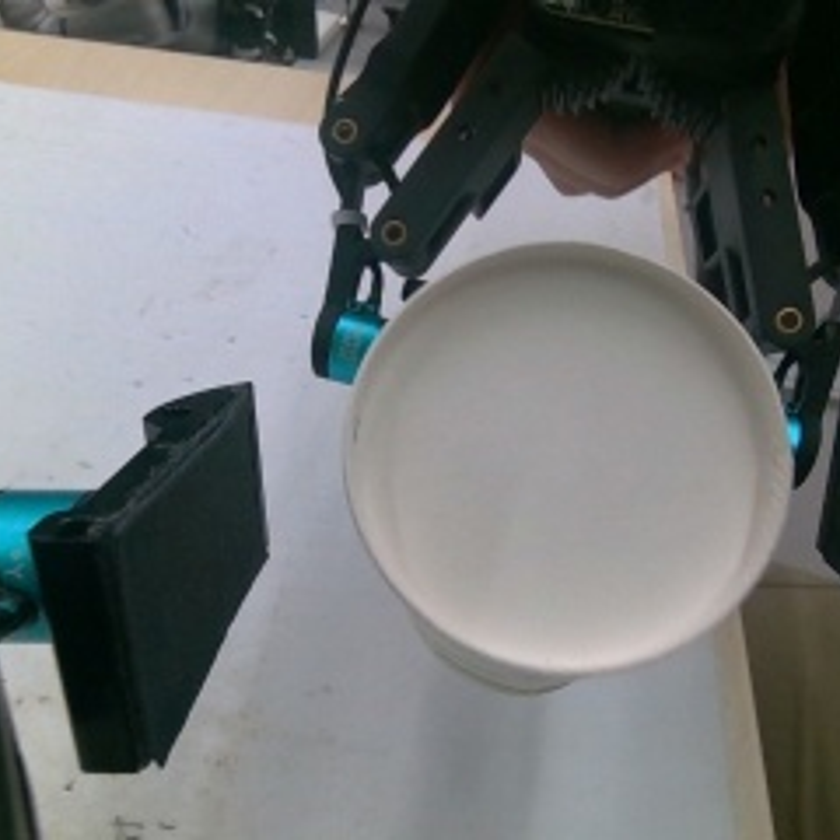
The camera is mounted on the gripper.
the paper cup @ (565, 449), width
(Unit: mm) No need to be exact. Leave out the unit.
51

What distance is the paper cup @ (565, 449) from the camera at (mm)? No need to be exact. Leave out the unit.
90

